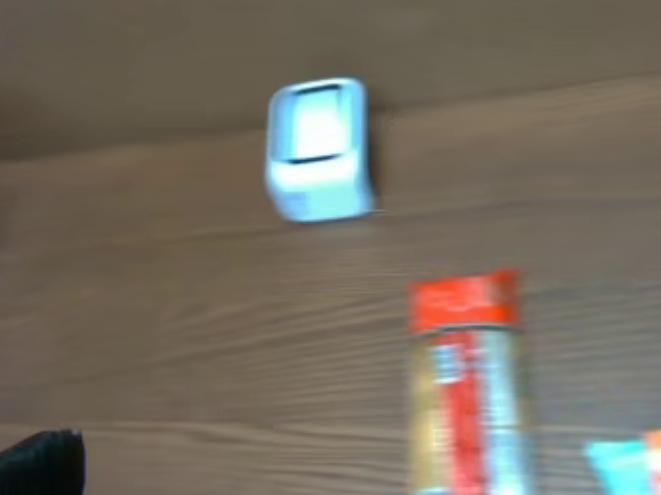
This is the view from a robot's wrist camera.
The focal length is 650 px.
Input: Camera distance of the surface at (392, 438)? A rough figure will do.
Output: around 50 centimeters
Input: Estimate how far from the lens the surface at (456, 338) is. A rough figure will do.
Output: around 49 centimeters
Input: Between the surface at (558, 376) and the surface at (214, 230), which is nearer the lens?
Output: the surface at (558, 376)
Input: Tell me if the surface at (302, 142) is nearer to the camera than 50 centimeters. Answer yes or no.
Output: no
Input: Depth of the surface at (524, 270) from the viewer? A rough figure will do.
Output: around 55 centimeters
